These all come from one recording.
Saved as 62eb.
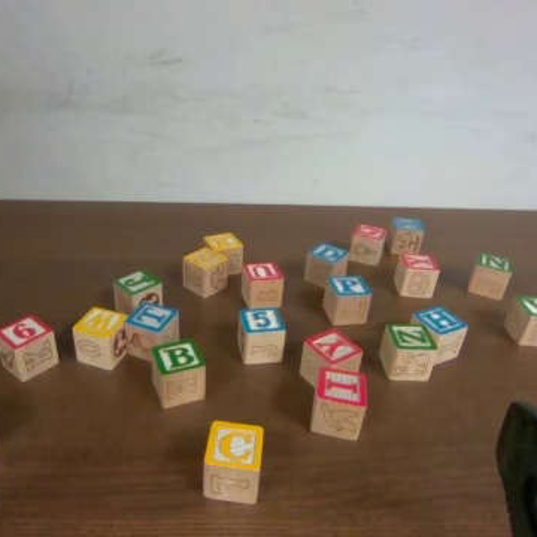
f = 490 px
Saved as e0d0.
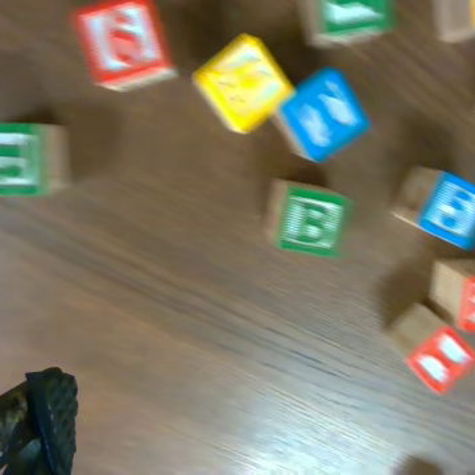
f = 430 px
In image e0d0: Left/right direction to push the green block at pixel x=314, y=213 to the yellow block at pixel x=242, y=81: left.
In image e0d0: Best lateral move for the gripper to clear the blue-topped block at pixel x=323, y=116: left.
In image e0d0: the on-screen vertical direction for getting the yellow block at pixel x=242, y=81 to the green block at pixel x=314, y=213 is down
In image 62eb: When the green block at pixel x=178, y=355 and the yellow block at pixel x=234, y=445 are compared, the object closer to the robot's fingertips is the yellow block.
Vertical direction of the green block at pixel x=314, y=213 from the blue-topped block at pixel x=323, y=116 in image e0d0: down
